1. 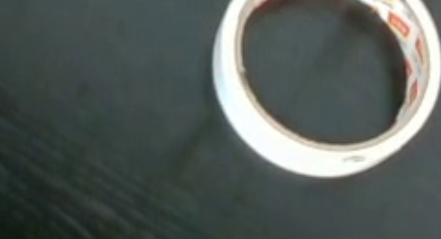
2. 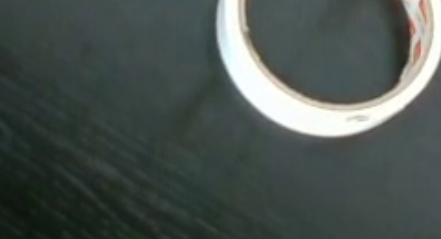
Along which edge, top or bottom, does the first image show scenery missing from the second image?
Top.
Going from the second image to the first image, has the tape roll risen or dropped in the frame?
Dropped.
